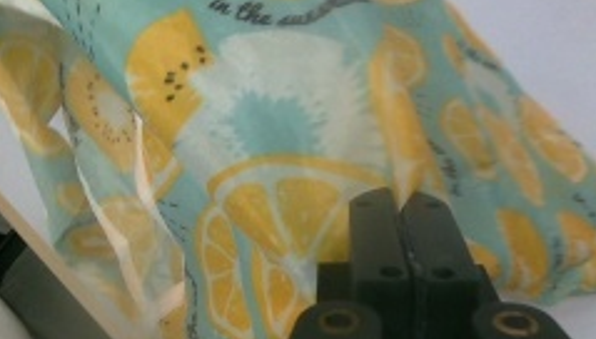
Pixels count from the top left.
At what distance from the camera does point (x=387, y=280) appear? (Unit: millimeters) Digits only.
82
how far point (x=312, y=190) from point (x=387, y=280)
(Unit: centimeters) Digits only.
5.1
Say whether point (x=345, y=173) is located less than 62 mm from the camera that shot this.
no
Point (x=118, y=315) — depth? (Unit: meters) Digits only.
0.409
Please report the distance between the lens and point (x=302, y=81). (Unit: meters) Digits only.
0.138
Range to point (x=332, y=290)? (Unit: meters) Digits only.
0.093
